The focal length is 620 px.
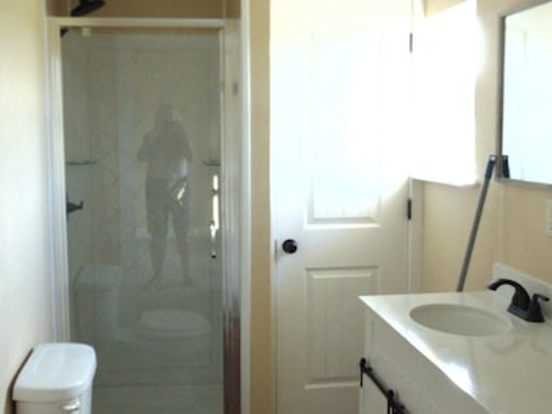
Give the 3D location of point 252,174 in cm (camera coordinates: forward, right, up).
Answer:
(264, -10, 14)

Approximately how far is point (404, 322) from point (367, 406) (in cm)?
40

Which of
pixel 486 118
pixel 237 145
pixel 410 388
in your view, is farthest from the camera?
pixel 237 145

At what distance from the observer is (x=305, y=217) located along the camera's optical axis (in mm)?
2869

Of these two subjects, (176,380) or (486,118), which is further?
(176,380)

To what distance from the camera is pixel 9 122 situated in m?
1.90

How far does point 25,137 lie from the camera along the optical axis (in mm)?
2140

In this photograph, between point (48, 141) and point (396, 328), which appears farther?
point (48, 141)

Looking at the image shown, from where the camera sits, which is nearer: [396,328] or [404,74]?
[396,328]

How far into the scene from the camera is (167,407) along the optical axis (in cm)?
310

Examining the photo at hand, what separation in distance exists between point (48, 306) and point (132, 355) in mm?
693

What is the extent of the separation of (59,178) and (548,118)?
1.90 metres

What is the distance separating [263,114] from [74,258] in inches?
42.8

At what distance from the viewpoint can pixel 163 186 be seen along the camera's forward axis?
297cm

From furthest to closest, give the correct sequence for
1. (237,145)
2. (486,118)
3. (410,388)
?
1. (237,145)
2. (486,118)
3. (410,388)

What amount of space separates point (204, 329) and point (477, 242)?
1.40 metres

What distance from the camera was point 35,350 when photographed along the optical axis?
2156 millimetres

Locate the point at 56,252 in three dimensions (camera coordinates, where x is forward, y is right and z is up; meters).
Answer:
(2.64, -0.94, -0.19)

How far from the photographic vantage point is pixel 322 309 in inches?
115

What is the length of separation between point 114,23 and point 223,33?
488 millimetres

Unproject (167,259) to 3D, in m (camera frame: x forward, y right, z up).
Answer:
(3.02, -0.53, -0.26)

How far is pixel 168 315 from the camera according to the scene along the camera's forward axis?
3070 millimetres

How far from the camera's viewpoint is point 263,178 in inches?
104
